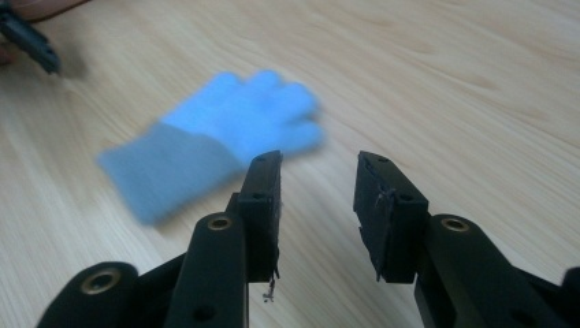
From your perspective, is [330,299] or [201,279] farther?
[330,299]

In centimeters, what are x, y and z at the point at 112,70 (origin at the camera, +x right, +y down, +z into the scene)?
(-13.5, -7.2, 22.6)

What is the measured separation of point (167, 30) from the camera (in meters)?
0.245

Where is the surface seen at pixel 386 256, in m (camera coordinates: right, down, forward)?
(0.026, 0.025, 0.079)

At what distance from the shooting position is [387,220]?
0.076m

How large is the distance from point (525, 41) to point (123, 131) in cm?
30.3

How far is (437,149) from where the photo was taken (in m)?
0.185

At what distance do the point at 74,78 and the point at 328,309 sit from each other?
0.240 metres

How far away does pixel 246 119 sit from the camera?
0.614ft

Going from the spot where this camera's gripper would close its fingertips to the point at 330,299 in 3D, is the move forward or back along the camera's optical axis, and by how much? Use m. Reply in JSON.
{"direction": "forward", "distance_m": 0.035}

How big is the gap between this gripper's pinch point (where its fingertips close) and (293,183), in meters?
0.066

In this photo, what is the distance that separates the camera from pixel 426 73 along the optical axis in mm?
215

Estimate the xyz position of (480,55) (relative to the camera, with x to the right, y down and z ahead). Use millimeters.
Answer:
(144, -82, 222)

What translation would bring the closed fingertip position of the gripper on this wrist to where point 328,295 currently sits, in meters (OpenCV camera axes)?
(0.011, 0.060, 0.036)

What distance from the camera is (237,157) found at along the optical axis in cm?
17.5

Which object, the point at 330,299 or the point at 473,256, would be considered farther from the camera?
the point at 330,299

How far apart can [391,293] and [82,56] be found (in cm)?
27.6

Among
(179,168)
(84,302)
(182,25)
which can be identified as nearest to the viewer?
(84,302)

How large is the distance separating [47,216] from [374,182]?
0.189 metres

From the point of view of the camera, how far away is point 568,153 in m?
0.181

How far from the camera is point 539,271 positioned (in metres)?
0.150

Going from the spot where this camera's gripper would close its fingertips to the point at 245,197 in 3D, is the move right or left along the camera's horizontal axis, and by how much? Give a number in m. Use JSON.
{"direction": "left", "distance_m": 0.020}

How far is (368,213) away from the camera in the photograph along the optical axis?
9.0 cm

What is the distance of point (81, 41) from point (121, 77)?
0.060 m

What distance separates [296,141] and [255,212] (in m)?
0.114

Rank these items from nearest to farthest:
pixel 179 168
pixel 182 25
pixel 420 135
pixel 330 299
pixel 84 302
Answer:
1. pixel 84 302
2. pixel 330 299
3. pixel 179 168
4. pixel 420 135
5. pixel 182 25
